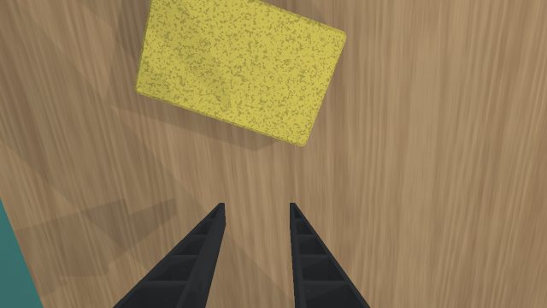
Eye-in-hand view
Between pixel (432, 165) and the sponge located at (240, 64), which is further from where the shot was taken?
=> I think pixel (432, 165).
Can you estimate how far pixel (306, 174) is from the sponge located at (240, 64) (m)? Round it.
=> It comes to 0.11 metres.
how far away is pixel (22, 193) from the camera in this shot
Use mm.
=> Close to 258 millimetres.
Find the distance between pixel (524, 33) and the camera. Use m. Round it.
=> The depth is 0.21 metres.
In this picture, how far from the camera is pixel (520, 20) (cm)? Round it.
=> Somewhere near 21 centimetres.
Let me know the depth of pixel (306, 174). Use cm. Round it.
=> 25 centimetres, roughly.
